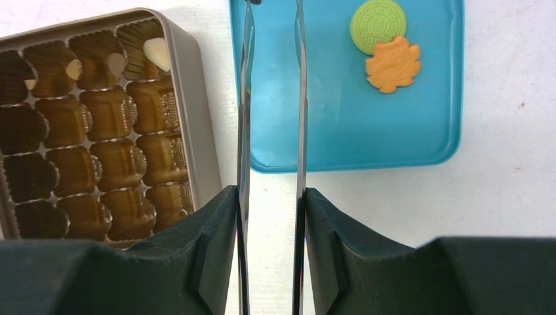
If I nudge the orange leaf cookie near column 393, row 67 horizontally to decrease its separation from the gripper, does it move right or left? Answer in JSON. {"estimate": "left"}
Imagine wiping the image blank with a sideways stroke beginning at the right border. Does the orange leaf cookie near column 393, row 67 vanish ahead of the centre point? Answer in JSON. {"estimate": "yes"}
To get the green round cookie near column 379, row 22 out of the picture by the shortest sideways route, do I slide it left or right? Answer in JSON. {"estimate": "right"}
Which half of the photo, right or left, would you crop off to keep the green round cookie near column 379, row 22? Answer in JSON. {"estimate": "left"}
